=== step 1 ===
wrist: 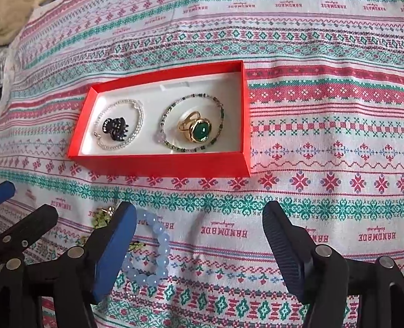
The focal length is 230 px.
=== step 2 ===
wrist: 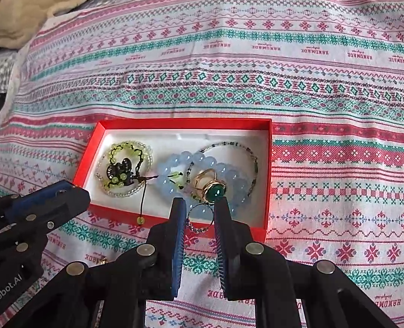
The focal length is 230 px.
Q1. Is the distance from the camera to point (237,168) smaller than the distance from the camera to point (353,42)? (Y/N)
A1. Y

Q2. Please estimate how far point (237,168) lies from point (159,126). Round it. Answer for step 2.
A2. 0.09 metres

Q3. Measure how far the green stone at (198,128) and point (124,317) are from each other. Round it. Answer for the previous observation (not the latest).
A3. 0.20 metres

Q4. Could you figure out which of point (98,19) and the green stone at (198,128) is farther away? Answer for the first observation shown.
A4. point (98,19)

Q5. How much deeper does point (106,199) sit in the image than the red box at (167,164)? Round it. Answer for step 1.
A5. 0.05 metres

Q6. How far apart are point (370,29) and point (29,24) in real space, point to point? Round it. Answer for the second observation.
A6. 1.07 metres

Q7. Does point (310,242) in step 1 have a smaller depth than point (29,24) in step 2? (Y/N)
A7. Y

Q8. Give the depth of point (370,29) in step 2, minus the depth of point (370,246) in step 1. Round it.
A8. 0.09 metres

